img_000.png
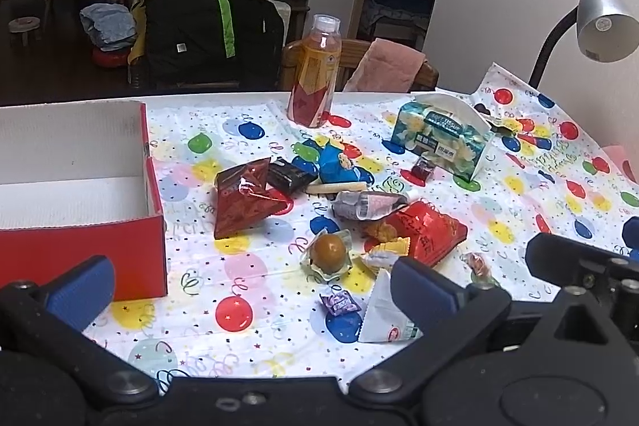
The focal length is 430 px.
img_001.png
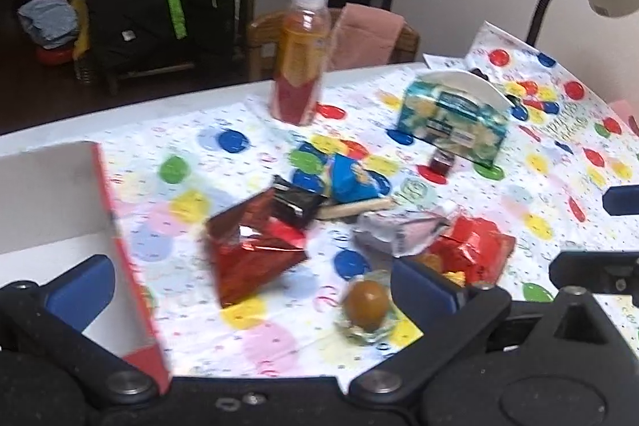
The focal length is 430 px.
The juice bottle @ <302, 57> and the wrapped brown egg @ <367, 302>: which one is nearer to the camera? The wrapped brown egg is nearer.
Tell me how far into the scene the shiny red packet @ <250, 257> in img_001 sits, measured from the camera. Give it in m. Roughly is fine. Looks like 0.35m.
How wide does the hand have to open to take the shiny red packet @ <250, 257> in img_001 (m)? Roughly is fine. I'd say 0.07m.
